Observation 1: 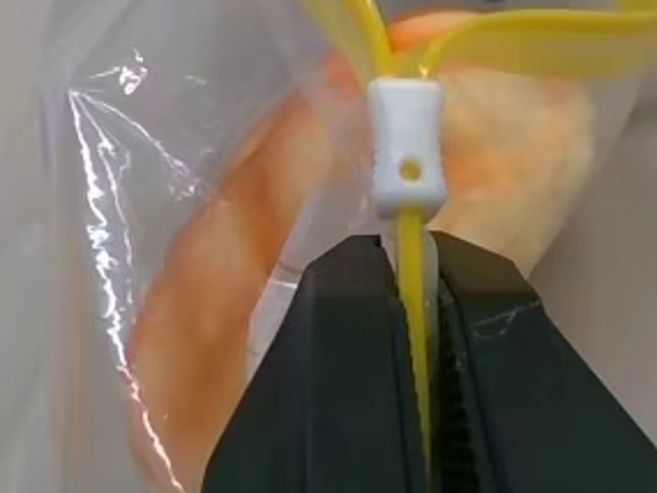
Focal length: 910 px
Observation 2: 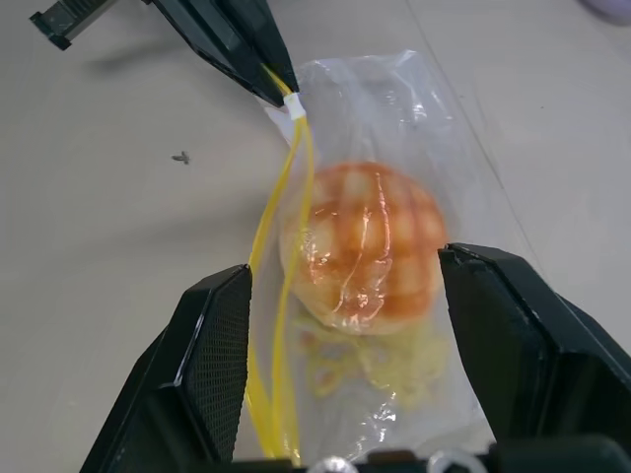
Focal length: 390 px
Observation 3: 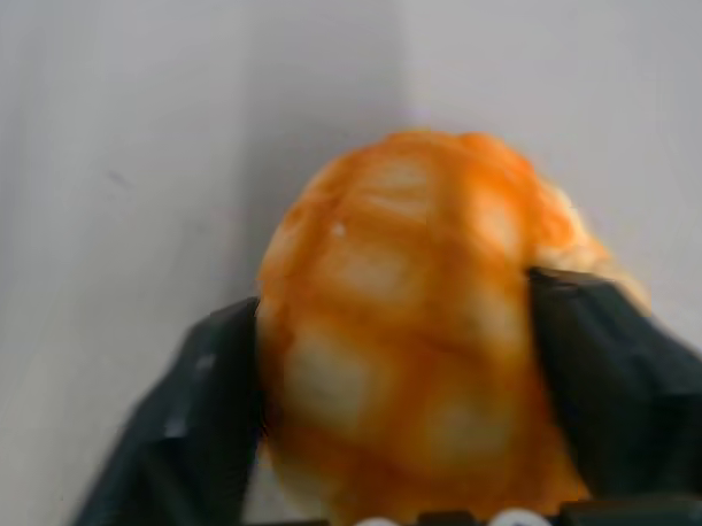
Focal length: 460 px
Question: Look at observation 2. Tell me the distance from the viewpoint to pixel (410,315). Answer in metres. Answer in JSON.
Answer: {"result_m": 0.181}

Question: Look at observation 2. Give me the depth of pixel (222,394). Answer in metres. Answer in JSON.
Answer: {"result_m": 0.075}

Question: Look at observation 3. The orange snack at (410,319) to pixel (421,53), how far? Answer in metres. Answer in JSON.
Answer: {"result_m": 0.088}

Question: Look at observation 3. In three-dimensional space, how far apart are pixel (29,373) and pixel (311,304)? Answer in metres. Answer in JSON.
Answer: {"result_m": 0.082}

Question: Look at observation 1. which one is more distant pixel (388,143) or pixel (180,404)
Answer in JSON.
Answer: {"result": "pixel (180,404)"}

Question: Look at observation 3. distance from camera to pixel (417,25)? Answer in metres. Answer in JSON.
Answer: {"result_m": 0.131}

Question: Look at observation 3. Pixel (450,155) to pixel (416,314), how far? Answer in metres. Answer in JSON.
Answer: {"result_m": 0.032}

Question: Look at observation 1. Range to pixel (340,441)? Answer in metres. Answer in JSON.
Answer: {"result_m": 0.066}

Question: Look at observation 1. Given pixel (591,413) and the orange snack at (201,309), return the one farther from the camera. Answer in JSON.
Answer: {"result": "orange snack at (201,309)"}

